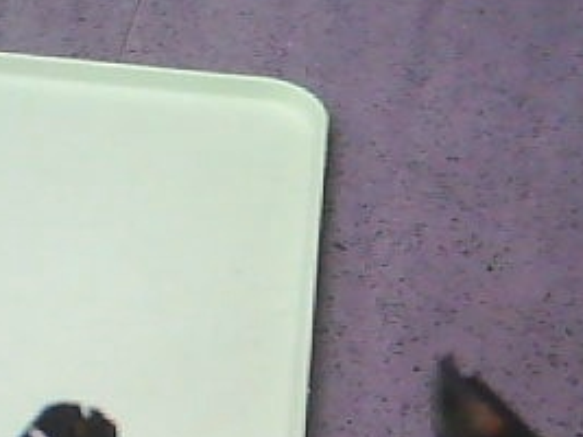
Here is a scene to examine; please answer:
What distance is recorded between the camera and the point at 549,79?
57.9 cm

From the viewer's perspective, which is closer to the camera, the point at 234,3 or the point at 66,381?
the point at 66,381

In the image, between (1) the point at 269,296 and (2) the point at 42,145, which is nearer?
(1) the point at 269,296

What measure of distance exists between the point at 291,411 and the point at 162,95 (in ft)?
0.700

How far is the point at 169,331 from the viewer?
413 millimetres

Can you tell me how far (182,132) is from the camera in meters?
0.515

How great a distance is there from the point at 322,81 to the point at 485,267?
15.5cm

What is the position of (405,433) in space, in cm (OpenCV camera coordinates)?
(4.0, 7.6, 38.6)

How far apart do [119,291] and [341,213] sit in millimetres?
109

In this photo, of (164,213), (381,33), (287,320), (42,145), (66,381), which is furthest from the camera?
(381,33)

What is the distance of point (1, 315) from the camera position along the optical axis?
41.3cm

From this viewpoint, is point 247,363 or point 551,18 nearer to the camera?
point 247,363

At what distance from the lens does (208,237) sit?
457 mm

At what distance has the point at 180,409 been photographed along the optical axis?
15.14 inches

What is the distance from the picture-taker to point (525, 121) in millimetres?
546

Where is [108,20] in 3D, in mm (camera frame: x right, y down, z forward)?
(-103, -111, 598)

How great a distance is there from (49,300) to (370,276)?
131 millimetres

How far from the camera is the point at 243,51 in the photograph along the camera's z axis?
582 mm

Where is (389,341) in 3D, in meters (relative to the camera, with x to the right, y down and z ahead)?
(0.038, 0.048, 0.421)

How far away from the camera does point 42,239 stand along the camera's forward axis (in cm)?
44.8

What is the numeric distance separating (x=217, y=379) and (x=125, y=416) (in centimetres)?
3.7

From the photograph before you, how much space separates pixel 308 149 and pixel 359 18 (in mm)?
140

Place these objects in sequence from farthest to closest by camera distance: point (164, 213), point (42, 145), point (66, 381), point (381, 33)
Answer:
point (381, 33) > point (42, 145) > point (164, 213) > point (66, 381)
